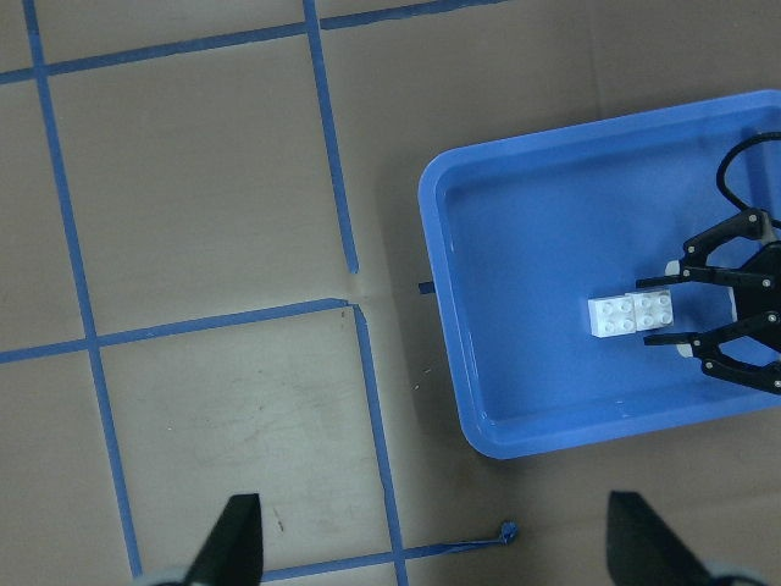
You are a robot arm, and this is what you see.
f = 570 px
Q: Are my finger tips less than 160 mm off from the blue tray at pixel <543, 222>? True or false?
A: false
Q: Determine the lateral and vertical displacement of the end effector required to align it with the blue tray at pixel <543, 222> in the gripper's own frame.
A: 119 mm to the right and 82 mm up
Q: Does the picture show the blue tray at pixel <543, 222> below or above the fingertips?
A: above
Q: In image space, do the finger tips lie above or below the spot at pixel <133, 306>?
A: below
